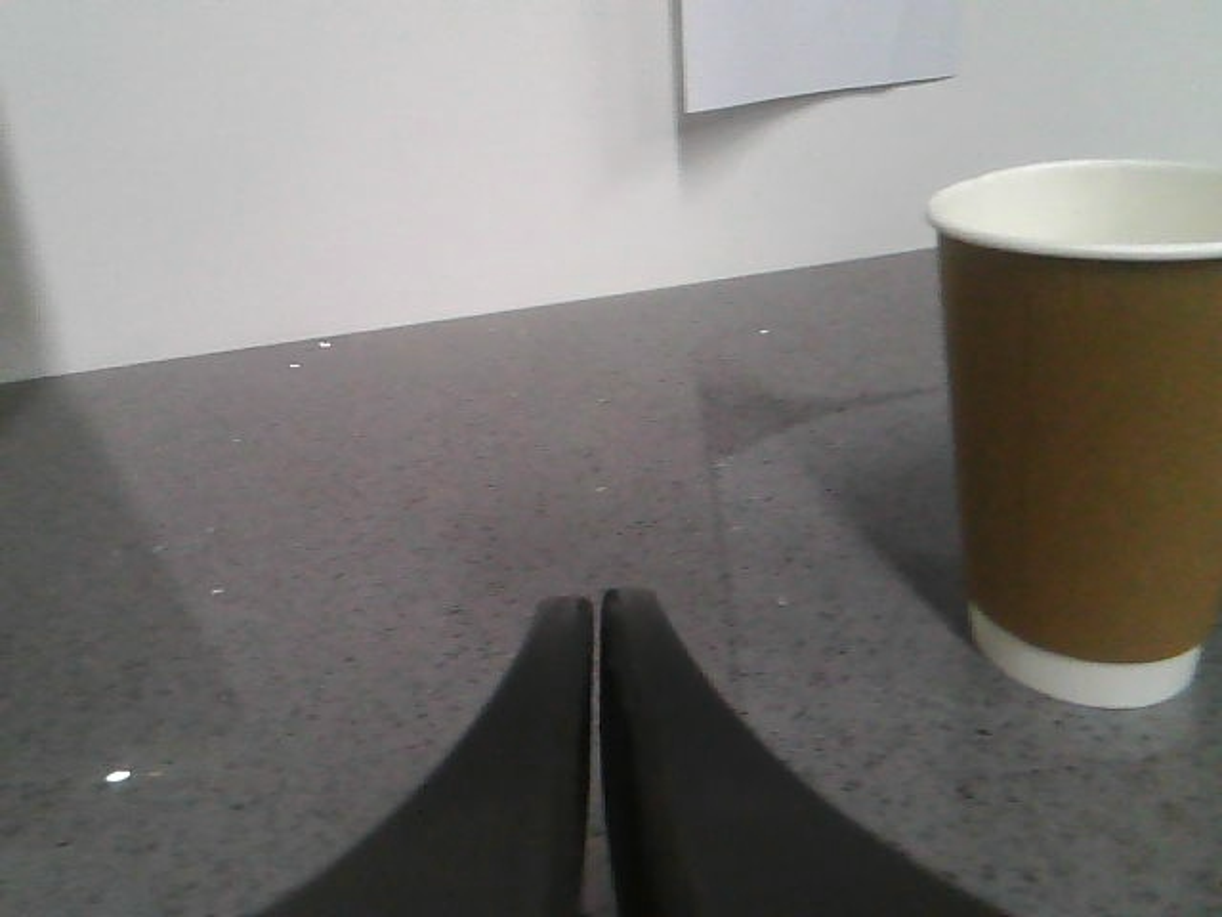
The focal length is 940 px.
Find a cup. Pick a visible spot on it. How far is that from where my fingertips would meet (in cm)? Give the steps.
Where the fingertips would meet: at (597, 653), depth ~ 12.0 cm
Cup: at (1079, 268), depth ~ 20.3 cm
Ahead = object depth - fingertip depth = 20.3 - 12.0 = 8.3 cm
Right of the fingertips ~ 10.3 cm
Down from the fingertips ~ -6.2 cm
Total distance = sqrt(ahead**2 + right**2 + down**2) = sqrt(8.3**2 + 10.3**2 + (-6.2)**2) = 14.6 cm
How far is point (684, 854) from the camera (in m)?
0.065
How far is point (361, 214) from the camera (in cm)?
60.7
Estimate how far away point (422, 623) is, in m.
0.308
